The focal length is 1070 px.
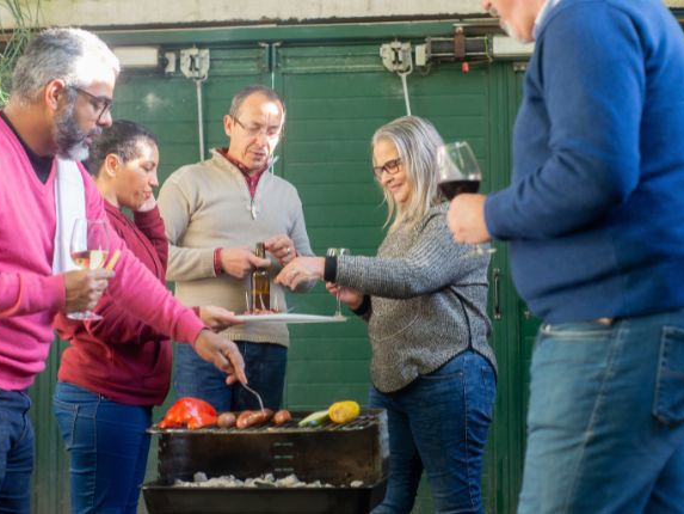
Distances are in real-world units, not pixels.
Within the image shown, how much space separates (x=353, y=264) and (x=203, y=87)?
2.48 metres

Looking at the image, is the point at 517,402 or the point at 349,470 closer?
the point at 349,470

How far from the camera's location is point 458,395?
3.08 meters

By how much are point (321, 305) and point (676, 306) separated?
3657mm

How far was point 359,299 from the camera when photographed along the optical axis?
340cm

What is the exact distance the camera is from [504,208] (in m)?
1.78

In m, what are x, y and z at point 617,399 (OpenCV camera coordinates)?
(0.43, 0.22, 1.67)

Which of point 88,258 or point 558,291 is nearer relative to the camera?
point 558,291

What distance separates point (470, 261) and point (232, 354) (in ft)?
2.67

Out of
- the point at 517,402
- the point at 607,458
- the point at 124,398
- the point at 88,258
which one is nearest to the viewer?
the point at 607,458

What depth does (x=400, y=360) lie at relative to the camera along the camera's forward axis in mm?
3128

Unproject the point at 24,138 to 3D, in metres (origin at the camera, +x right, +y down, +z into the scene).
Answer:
(-0.74, -0.28, 2.47)

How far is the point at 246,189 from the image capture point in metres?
3.72

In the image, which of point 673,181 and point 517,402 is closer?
point 673,181

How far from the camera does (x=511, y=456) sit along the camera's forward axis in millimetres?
5205

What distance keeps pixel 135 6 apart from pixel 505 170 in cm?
200

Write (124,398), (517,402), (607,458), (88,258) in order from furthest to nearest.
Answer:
(517,402) → (124,398) → (88,258) → (607,458)

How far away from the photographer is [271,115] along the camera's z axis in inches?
146

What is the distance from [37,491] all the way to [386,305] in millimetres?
2834

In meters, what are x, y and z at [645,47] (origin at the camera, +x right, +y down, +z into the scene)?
(0.48, -0.34, 1.73)

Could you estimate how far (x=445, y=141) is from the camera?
5271 mm

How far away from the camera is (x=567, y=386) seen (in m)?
1.72

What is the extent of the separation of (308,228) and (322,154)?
14.8 inches
